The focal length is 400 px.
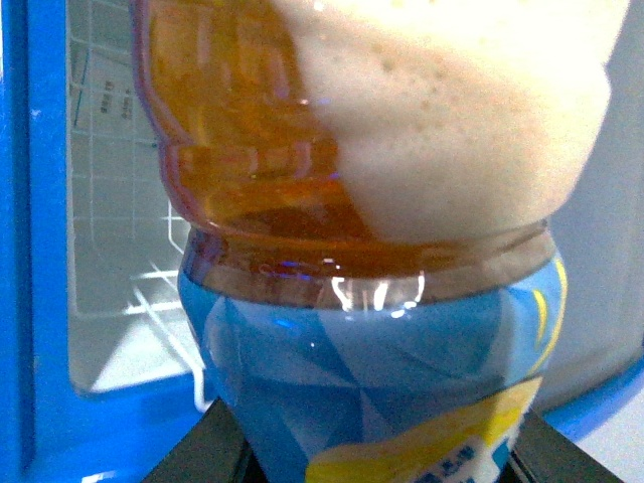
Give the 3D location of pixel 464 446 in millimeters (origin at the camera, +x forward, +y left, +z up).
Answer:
(66, -24, -33)

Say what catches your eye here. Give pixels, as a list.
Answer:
- drink (372,253)

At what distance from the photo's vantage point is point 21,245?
145 millimetres

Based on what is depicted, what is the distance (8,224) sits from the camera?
140mm

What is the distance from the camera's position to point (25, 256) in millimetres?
146

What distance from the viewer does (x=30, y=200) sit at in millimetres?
146

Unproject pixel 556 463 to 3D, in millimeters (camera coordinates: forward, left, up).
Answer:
(59, -35, -32)

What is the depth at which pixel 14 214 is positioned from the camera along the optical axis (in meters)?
0.142

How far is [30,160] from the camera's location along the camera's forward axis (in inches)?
5.71

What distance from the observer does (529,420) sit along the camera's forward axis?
67mm

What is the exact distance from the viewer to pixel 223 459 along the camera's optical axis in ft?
0.197
